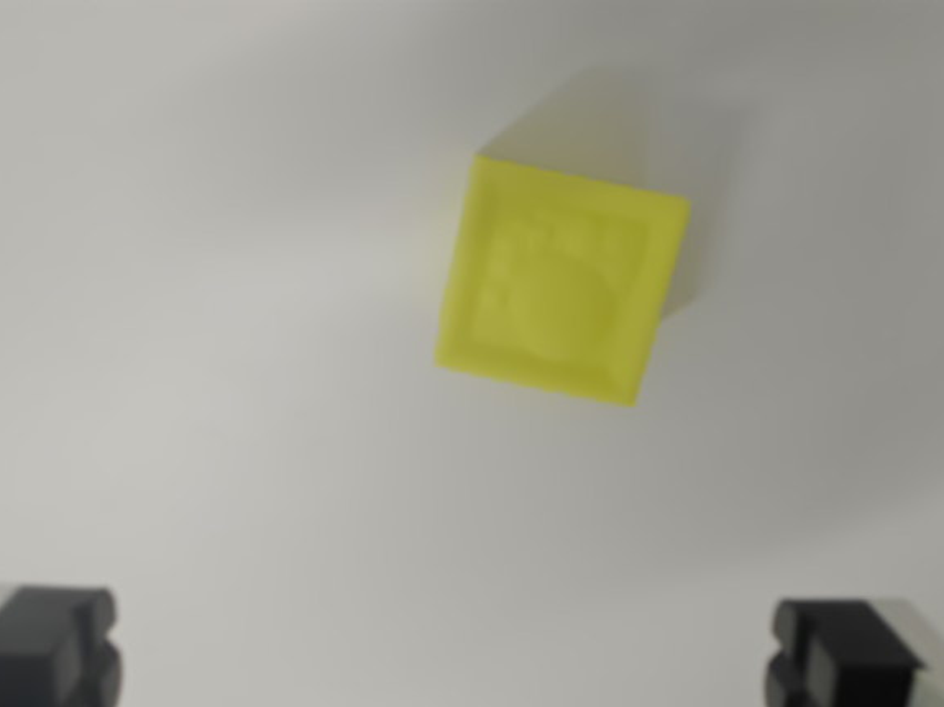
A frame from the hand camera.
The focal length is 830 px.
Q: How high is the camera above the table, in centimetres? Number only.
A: 26.0
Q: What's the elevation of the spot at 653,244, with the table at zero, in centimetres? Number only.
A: 5.3
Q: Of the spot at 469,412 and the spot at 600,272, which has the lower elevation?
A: spot at 469,412
